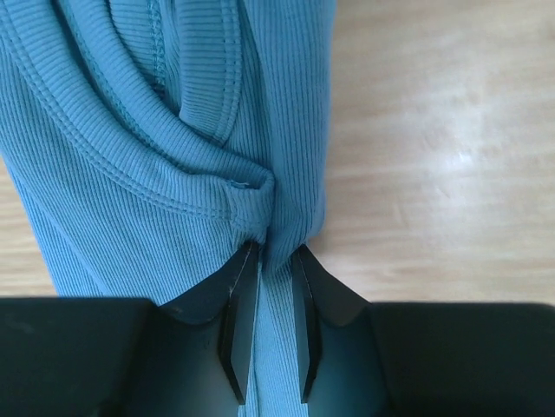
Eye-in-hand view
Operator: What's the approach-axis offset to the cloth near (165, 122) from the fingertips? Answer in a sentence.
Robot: To be level with the cloth near (165, 122), the gripper must still advance 3.1 cm.
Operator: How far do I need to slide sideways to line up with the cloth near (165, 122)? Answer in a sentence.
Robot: Measured sideways from the fingers, the position of the cloth near (165, 122) is 4.3 cm left.
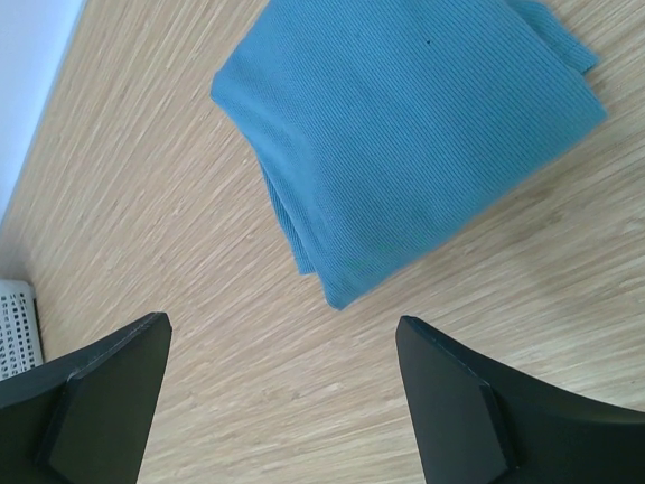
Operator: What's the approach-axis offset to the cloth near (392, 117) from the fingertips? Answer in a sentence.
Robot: To be level with the cloth near (392, 117), the gripper must still advance 10.8 cm.
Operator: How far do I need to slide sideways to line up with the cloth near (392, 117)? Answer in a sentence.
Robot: Measured sideways from the fingers, the position of the cloth near (392, 117) is 5.2 cm right.
